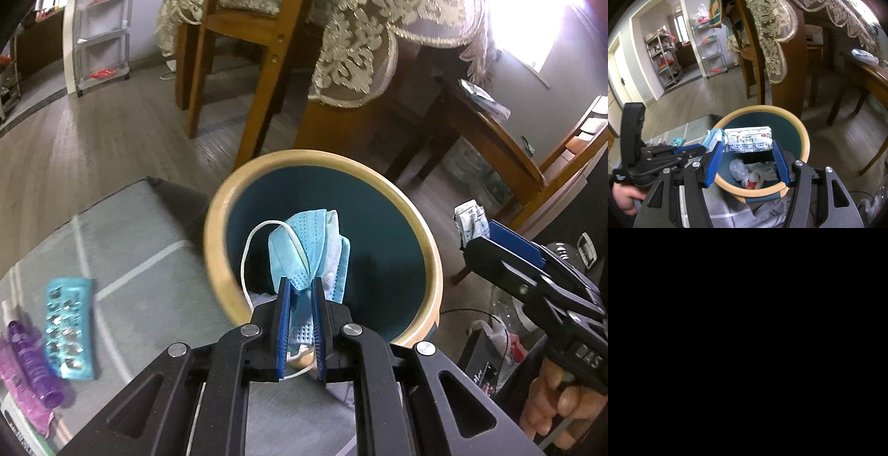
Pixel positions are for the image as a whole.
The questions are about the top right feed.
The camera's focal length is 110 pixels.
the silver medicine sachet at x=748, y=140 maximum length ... 53 mm.
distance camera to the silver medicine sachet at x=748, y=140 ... 117 mm.
